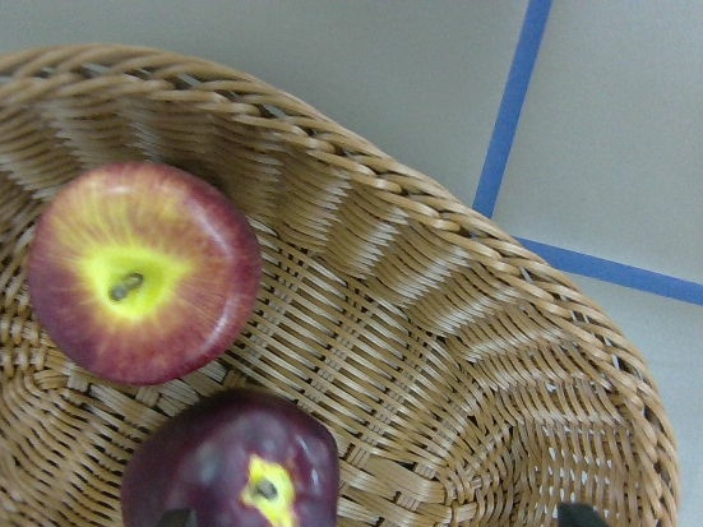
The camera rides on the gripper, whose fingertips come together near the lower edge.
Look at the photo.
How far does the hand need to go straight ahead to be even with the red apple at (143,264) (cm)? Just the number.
3.0

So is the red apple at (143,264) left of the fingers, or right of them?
left

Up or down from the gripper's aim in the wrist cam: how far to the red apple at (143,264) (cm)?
6.7 up

